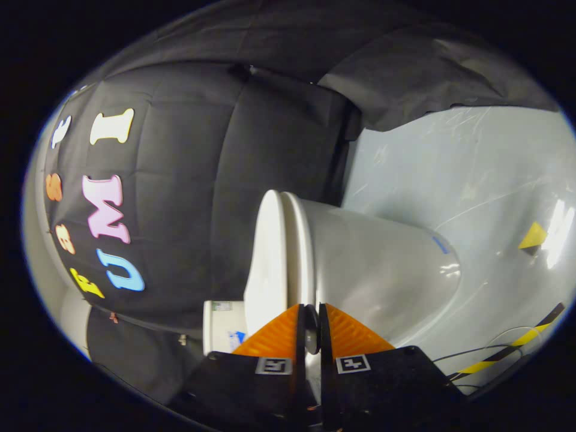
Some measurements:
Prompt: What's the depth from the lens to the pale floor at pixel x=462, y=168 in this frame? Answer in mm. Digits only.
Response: 329

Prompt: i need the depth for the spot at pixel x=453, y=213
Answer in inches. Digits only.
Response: 14.0

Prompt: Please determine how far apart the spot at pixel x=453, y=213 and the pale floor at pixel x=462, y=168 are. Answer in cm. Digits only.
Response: 13.7

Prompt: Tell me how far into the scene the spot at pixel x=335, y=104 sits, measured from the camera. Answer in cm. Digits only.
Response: 62.2

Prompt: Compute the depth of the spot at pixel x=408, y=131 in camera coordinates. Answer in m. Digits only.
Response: 0.499

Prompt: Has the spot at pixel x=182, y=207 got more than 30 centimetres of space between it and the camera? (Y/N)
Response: Y.

